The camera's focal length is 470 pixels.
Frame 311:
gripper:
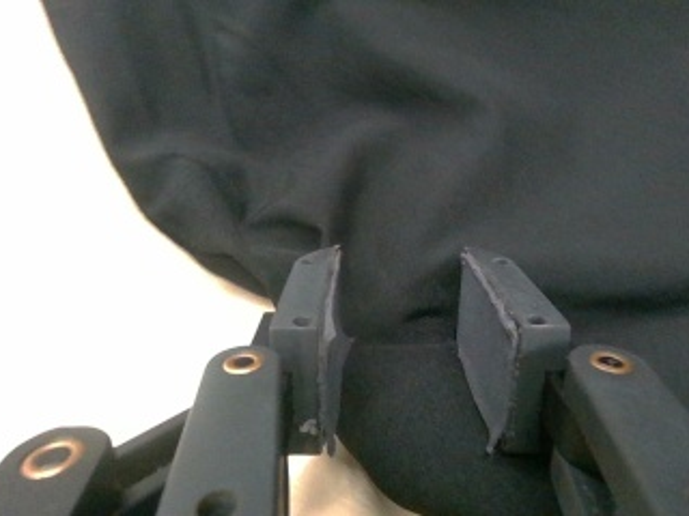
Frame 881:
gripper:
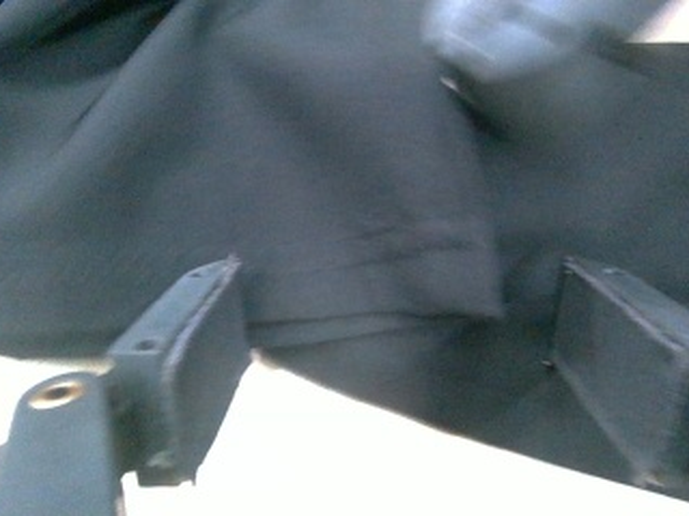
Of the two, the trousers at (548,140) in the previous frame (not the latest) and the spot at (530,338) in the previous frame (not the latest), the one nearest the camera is the spot at (530,338) in the previous frame (not the latest).
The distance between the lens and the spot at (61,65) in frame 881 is 130 millimetres.
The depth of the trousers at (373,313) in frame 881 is 99 millimetres.
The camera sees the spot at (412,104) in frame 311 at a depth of 150 millimetres.
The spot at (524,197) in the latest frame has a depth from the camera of 113 millimetres.
